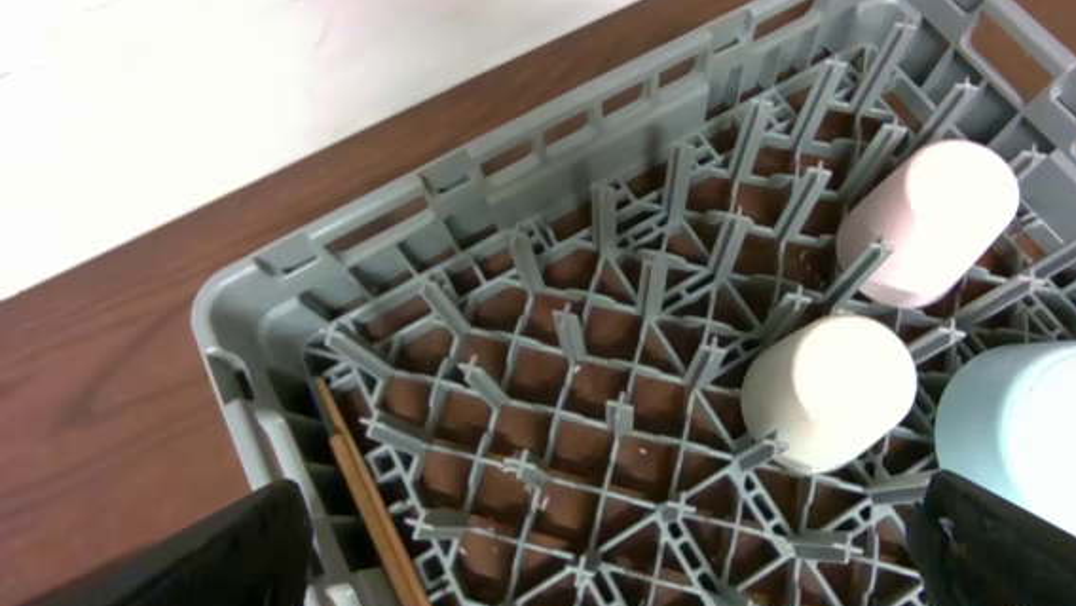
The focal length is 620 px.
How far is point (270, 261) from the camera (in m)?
0.325
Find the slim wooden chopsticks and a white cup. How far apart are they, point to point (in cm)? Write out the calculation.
Slim wooden chopsticks: at (380, 534), depth ≈ 33.9 cm
White cup: at (832, 392), depth ≈ 27.8 cm
Offset across the image ≈ 24.2 cm
Depth offset = 33.9 - 27.8 = 6.1 cm
Total distance = √(offset across the image² + depth offset²) = √(24.2² + 6.1²) = 25.0 cm
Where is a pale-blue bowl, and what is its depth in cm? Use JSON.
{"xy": [1073, 449], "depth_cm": 27.2}
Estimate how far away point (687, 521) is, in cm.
35.2
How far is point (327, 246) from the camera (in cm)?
35.5
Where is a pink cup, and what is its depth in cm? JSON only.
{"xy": [932, 223], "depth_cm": 30.9}
